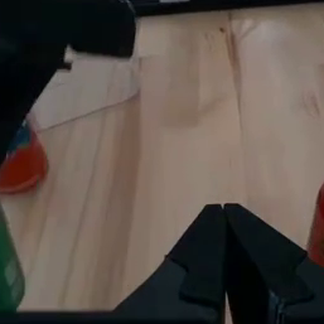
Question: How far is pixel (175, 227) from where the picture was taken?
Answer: 38.6 centimetres

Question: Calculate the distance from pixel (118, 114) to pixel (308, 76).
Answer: 24.5 centimetres

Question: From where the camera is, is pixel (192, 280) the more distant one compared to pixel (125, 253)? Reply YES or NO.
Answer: NO

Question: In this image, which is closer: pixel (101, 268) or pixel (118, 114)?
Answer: Pixel (101, 268)

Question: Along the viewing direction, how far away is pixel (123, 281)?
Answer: 35.7 centimetres

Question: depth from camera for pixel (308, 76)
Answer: 50.8 centimetres

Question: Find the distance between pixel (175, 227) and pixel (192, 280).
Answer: 32.3 centimetres

